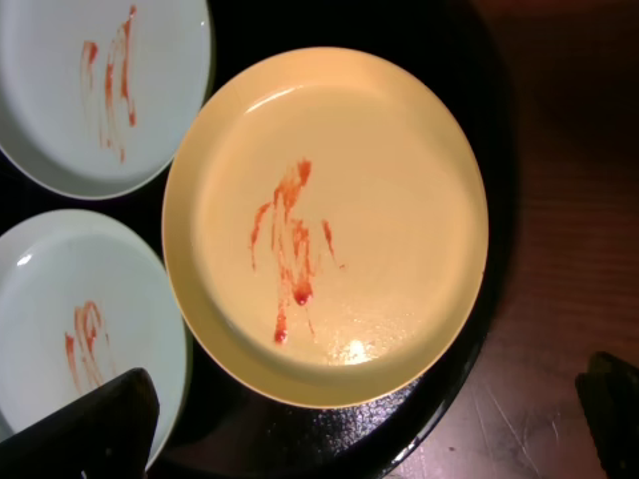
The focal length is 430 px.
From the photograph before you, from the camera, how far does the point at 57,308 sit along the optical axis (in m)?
0.306

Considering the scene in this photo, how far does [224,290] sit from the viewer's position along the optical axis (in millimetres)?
261

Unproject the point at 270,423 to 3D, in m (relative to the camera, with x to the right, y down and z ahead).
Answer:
(-0.027, 0.106, 0.251)

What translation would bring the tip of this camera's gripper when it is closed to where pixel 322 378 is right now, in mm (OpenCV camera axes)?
(-6, 40, 138)

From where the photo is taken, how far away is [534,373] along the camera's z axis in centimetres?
19.8

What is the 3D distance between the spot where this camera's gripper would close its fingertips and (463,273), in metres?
0.123

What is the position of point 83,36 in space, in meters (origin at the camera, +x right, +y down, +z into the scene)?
(-0.149, -0.129, 0.285)

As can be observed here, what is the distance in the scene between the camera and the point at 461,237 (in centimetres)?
20.1

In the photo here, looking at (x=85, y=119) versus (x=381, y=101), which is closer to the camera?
(x=381, y=101)

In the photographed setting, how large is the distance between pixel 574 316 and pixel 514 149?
8.3cm

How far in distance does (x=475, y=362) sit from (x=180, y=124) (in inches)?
8.41

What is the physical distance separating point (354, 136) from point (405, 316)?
0.096 metres

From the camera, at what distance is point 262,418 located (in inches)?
9.99

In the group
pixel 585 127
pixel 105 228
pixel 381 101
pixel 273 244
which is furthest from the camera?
pixel 105 228

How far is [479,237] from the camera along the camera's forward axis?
19.1 centimetres

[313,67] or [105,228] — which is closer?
[313,67]

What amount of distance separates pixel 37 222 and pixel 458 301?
0.885ft

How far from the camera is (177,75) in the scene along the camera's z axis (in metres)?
0.262

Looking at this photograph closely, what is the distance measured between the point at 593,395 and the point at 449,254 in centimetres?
12.1

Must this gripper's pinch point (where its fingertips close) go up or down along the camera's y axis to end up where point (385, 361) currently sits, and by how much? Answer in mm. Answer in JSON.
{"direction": "down", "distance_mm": 28}

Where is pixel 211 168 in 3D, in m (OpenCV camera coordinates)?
(-0.062, -0.041, 0.257)

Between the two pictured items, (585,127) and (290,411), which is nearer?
(585,127)

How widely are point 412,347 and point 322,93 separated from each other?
14.0 centimetres

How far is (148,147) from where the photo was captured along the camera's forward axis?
0.912ft

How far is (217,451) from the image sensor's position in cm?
26.7

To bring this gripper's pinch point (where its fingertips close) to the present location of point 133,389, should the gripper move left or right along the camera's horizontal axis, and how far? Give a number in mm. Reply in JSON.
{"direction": "left", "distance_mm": 46}

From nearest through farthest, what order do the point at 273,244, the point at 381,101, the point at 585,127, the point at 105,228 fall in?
the point at 585,127
the point at 381,101
the point at 273,244
the point at 105,228
